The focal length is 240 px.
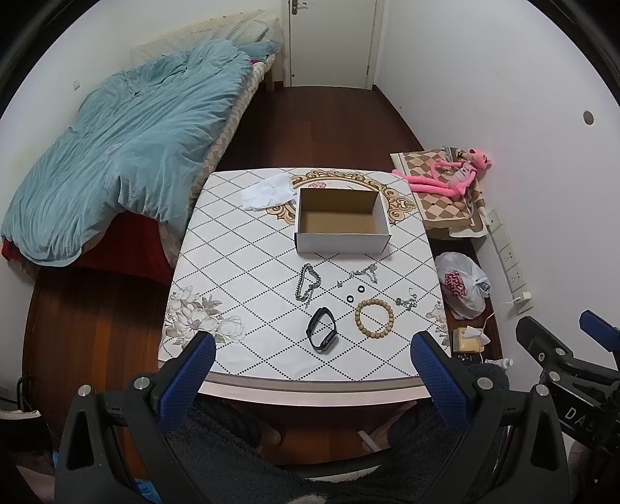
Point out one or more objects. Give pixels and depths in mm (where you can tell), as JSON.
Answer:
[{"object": "black band", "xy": [322, 335]}, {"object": "pink plush toy", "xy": [459, 188], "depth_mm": 782}, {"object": "thin silver necklace", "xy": [365, 270]}, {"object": "blue quilt", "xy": [124, 155], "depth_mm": 408}, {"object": "silver chain", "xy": [307, 285]}, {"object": "wooden bead bracelet", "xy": [375, 318]}]

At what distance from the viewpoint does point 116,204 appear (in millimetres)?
425

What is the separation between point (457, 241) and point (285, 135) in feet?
4.10

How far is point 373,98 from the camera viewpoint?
1.88 meters

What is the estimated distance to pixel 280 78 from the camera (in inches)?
74.18

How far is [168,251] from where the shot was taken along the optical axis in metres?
0.57

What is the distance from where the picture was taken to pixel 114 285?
0.89m

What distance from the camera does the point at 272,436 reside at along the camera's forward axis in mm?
588

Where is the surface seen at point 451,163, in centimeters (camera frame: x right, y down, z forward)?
(65.0, -46.5, 89.3)

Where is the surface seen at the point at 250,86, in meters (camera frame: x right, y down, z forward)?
(-0.339, -0.995, 1.034)

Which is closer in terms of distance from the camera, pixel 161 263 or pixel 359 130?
pixel 161 263

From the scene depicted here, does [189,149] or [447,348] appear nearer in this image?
[447,348]

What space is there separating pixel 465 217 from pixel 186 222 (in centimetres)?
101.8

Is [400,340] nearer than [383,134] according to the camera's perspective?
Yes

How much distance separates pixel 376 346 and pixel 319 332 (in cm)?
10.6

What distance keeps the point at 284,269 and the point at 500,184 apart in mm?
916

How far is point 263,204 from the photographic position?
544 mm

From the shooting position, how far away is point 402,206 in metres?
0.56
